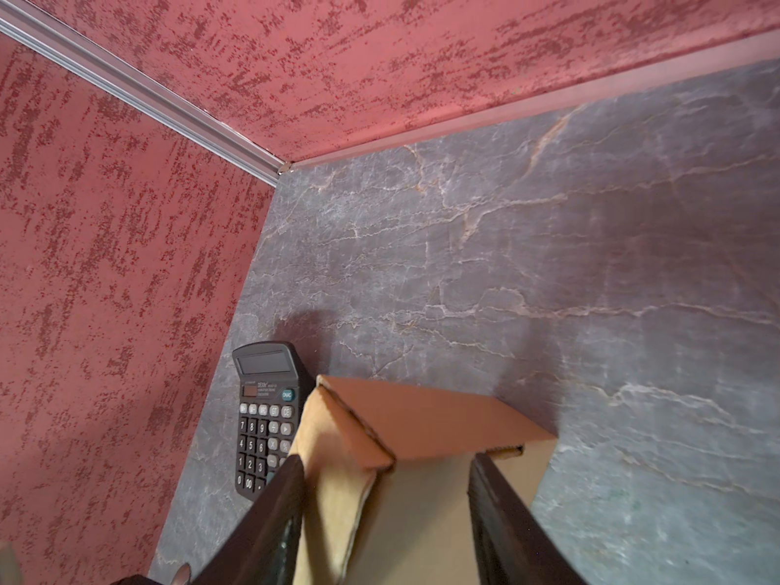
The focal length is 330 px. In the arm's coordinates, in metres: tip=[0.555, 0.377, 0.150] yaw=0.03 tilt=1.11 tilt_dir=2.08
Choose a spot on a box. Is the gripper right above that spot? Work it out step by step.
Box: at (387, 442)
Going straight down, the gripper lands at: (379, 474)
Offset right in the image ≈ 0.008 m
Offset up in the image ≈ 0.008 m
Image right, in the arm's axes = (cos(yaw), sin(yaw)) = (cos(0.03), sin(0.03)) = (1.000, 0.030)
Image up, in the arm's axes = (-sin(yaw), cos(yaw)) = (-0.030, 1.000)
Move = offset right × image right + offset up × image up = 0.008 × (1.000, 0.030) + 0.008 × (-0.030, 1.000) = (0.008, 0.008) m
Target = tip + move = (0.555, 0.377) + (0.008, 0.008) = (0.563, 0.385) m
Distance to move = √(0.008² + 0.008²) = 0.011 m
Lined up (within 0.02 m)? 0.011 < 0.02, so yes
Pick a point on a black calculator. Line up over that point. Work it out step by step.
Black calculator: at (276, 381)
Going straight down, the gripper lands at: (379, 474)
Offset right in the image ≈ -0.233 m
Offset up in the image ≈ 0.070 m
Image right, in the arm's axes = (cos(yaw), sin(yaw)) = (cos(0.03), sin(0.03)) = (1.000, 0.030)
Image up, in the arm's axes = (-sin(yaw), cos(yaw)) = (-0.030, 1.000)
Move = offset right × image right + offset up × image up = -0.233 × (1.000, 0.030) + 0.070 × (-0.030, 1.000) = (-0.235, 0.063) m
Target = tip + move = (0.555, 0.377) + (-0.235, 0.063) = (0.320, 0.440) m
Distance to move = √((-0.235)² + 0.063²) = 0.243 m
Lined up before the move (within 0.02 m)? 0.243 ≥ 0.02, so no
